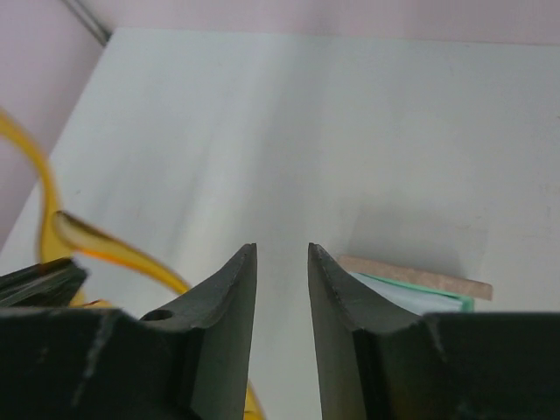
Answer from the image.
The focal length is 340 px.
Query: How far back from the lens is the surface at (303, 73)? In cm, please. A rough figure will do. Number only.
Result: 58
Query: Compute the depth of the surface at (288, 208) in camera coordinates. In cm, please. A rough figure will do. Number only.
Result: 51
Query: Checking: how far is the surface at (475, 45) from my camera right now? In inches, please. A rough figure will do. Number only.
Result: 21
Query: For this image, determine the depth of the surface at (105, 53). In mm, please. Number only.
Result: 716
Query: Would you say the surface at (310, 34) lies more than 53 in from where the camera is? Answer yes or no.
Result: no
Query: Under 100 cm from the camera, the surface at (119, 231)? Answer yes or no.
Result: yes
